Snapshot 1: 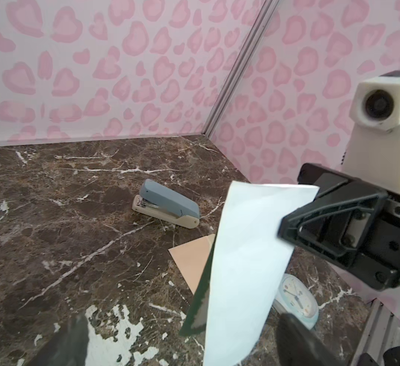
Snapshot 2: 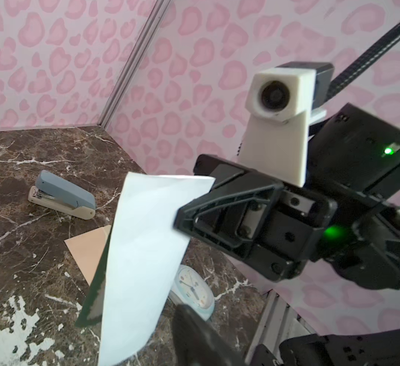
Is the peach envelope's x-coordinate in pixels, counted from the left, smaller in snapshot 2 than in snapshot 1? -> yes
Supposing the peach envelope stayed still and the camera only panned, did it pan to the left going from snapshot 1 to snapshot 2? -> no
